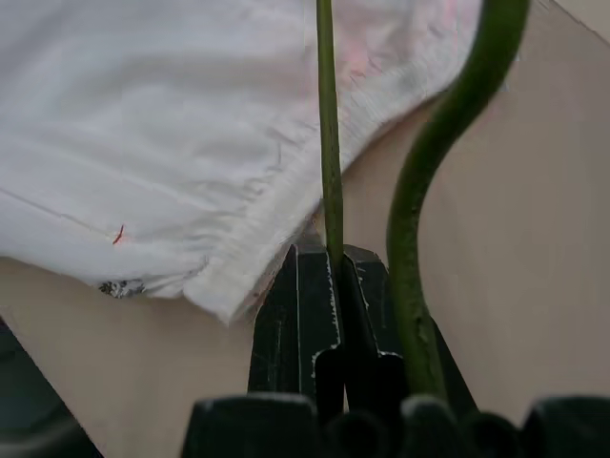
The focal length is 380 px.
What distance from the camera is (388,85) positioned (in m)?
0.21

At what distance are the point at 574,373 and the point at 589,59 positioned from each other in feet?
0.66

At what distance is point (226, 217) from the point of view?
0.19 metres

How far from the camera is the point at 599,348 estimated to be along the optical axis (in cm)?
19.8

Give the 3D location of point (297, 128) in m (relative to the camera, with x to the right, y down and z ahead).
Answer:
(-0.002, -0.055, 0.208)

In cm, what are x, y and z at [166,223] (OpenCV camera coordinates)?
(-6.7, -0.2, 18.7)

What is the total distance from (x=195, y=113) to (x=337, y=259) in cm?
16.3

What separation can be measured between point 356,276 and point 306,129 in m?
0.15

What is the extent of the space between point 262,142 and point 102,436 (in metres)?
0.17

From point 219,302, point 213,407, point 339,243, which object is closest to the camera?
point 213,407

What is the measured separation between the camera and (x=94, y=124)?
21.2cm

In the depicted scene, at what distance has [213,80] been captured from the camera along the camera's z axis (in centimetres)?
21.7

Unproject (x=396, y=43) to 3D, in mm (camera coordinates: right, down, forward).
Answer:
(56, -107, 217)

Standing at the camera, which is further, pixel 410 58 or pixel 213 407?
pixel 410 58

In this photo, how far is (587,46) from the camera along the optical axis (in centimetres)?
24.8

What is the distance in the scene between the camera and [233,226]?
7.32 inches

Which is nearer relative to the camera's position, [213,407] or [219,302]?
[213,407]

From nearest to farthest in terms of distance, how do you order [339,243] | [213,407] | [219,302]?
[213,407]
[339,243]
[219,302]

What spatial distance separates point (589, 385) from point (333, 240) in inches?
7.77

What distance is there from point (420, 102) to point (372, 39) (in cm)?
4.7

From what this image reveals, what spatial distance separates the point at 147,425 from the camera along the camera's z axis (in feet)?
0.57

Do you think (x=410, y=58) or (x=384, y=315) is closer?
(x=384, y=315)

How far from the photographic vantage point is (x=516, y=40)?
49 millimetres
